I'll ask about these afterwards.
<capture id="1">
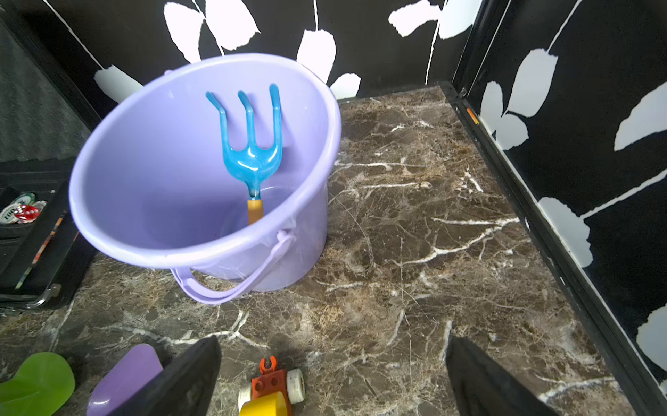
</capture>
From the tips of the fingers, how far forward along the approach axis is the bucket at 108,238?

~6.2cm

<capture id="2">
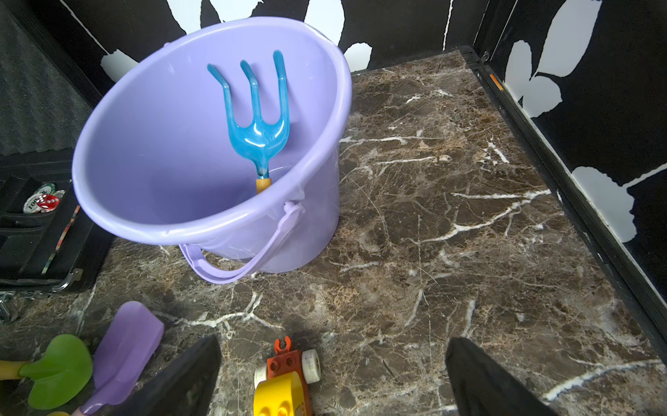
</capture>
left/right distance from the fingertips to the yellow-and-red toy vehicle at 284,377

4.0cm left

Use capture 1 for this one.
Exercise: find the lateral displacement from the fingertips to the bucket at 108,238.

14.3cm left

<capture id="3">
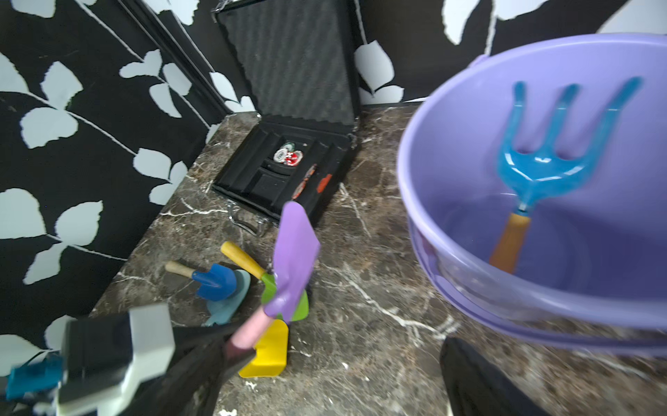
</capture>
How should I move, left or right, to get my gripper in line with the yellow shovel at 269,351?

left

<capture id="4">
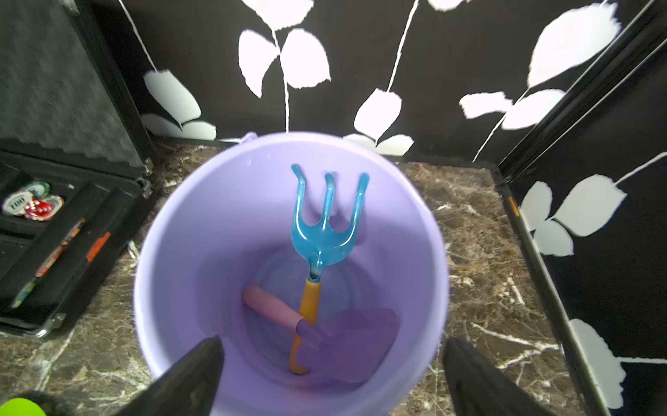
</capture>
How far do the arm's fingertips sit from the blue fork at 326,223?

~15.8cm

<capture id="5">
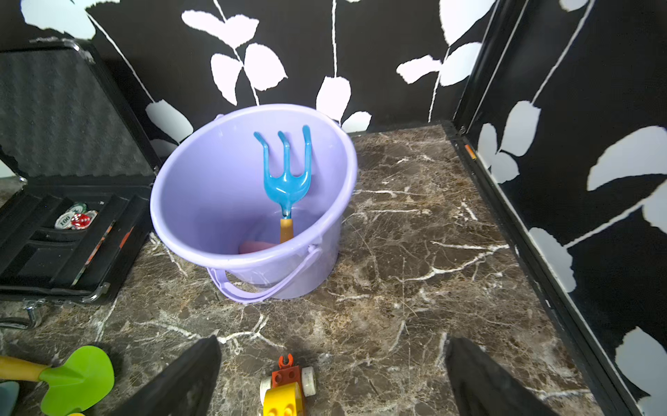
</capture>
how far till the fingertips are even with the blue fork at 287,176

~24.8cm

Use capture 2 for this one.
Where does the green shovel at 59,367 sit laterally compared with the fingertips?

32.3cm left

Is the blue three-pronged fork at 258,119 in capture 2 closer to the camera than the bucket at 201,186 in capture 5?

yes

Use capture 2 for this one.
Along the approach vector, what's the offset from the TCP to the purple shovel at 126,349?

~11.3cm

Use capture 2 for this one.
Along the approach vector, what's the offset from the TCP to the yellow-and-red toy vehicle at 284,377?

~5.7cm

